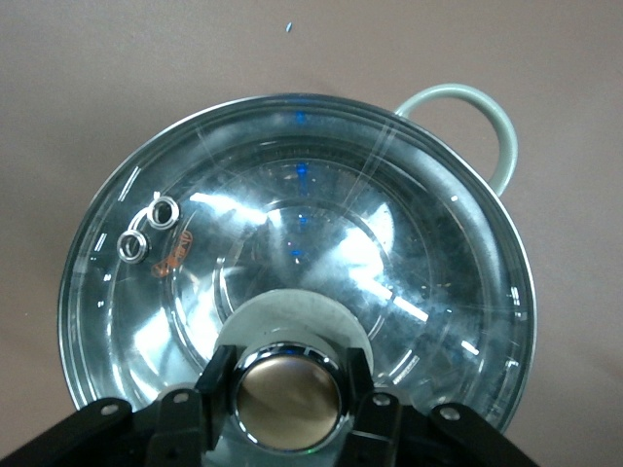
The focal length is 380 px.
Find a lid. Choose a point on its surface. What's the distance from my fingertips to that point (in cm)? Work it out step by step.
Where the fingertips would meet: pixel (290, 380), depth ≈ 16.4 cm
Lid: pixel (159, 262), depth ≈ 19.5 cm
Ahead = object depth - fingertip depth = 19.5 - 16.4 = 3.1 cm
Right of the fingertips ≈ -7.0 cm
Down from the fingertips ≈ -5.0 cm
Distance = √(ahead² + right² + down²) = √(3.1² + (-7.0)² + (-5.0)²) = 9.1 cm
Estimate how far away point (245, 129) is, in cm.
18.1
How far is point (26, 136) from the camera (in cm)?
30.1
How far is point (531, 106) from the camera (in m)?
0.300
